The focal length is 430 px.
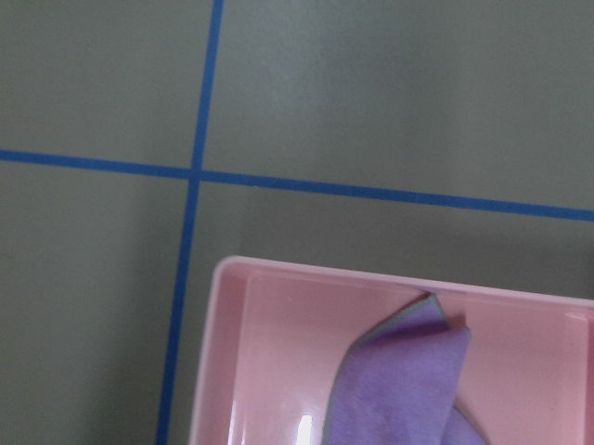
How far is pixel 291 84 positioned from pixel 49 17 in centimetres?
25.2

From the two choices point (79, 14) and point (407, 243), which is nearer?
point (407, 243)

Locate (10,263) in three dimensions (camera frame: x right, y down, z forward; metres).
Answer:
(-0.268, 0.040, 0.399)

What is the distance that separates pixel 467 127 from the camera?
1.354ft

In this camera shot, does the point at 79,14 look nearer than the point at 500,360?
No

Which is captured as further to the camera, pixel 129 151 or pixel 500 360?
pixel 129 151

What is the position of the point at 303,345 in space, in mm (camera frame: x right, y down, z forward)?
(5, 112, 385)

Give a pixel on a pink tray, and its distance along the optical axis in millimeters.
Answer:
(261,353), 382 millimeters

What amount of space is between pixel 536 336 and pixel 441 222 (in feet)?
0.431

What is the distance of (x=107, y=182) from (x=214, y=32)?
180 mm

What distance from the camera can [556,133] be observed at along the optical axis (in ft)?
1.349

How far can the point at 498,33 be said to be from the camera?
16.67 inches

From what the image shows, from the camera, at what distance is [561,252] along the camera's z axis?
1.305 feet

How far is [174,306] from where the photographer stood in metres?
0.393

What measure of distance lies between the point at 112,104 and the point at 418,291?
1.115ft

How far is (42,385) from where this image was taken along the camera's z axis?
1.270 feet

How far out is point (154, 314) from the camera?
393 mm

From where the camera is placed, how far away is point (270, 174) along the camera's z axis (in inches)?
16.06
